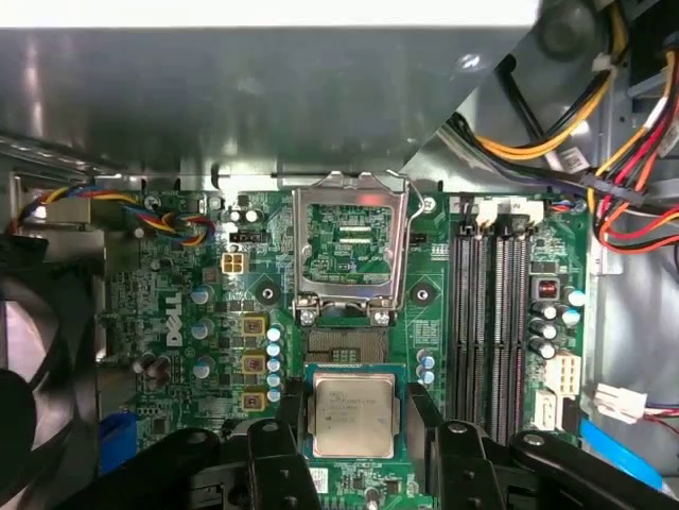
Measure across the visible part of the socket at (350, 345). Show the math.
Actual span ≈ 4.0 cm
Edge pixels: (305, 345), (387, 345)
Apparent span = 387 − 305 = 82 px
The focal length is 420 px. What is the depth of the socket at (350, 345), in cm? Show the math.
Depth = focal length × actual span / apparent span = 420 × 4.0 / 82 = 20.5 cm
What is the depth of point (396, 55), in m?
0.07
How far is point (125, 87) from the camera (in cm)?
8.6
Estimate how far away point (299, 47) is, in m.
0.07
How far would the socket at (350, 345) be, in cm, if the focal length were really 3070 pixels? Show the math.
Depth = focal length × actual span / apparent span = 3070 × 4.0 / 82 = 149.8 cm
